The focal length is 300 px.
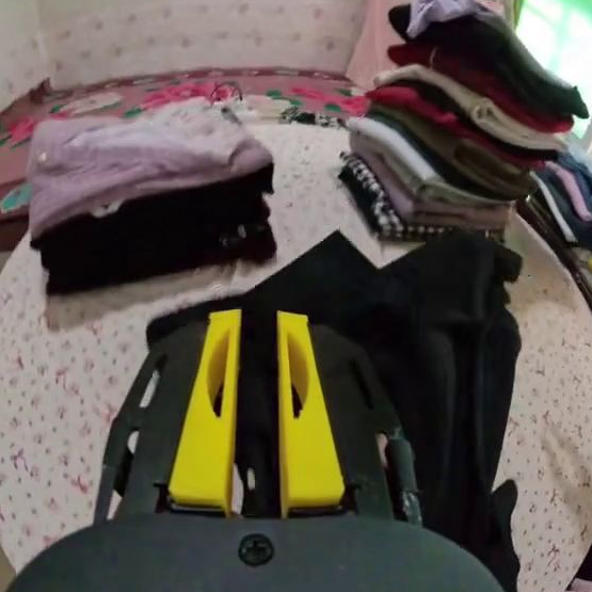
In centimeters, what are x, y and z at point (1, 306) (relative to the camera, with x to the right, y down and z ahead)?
(-49.1, 0.9, 35.0)

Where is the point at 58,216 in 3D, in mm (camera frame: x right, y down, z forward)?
(-290, -106, 292)

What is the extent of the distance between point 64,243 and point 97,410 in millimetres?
222

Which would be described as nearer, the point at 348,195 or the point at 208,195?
the point at 208,195

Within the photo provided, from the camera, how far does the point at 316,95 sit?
153.4 centimetres

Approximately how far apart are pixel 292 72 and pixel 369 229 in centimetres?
215.3

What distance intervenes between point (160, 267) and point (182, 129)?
205 mm

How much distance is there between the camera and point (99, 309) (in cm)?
37.9

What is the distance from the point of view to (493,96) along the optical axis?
13.84 inches

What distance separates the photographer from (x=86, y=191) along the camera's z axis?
302mm

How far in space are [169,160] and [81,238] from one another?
154mm

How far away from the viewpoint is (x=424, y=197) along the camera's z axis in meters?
0.494

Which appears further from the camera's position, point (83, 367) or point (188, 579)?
point (83, 367)

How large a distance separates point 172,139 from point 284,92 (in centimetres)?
150.9

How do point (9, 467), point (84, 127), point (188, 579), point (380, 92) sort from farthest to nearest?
point (380, 92), point (84, 127), point (9, 467), point (188, 579)

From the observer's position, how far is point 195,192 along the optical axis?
1.214 ft

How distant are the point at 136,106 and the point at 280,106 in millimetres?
784

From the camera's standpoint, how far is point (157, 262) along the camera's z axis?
0.409 m

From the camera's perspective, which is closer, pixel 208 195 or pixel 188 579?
pixel 188 579

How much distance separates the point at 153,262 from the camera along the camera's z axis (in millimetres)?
406

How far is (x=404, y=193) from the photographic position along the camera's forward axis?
0.524m

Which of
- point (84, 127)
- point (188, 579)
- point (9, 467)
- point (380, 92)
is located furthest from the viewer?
point (380, 92)

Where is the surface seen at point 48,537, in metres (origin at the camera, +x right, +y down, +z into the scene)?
(-0.260, 0.259, 0.183)
